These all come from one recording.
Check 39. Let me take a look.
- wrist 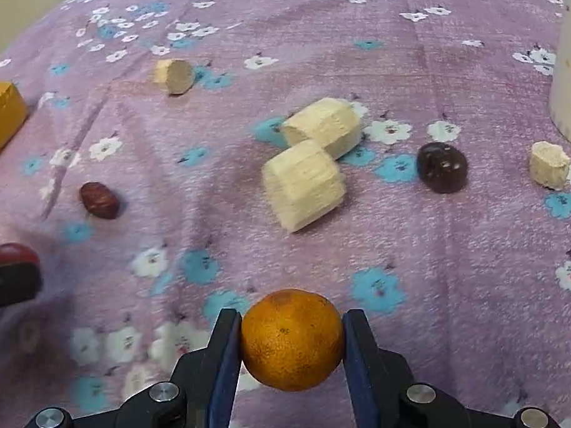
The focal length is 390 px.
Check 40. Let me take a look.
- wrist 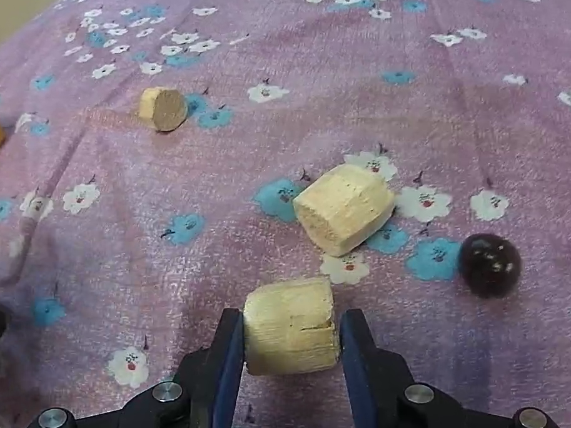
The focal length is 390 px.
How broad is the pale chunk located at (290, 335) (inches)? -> 1.0 inches
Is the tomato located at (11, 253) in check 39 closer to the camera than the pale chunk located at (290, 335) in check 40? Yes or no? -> no
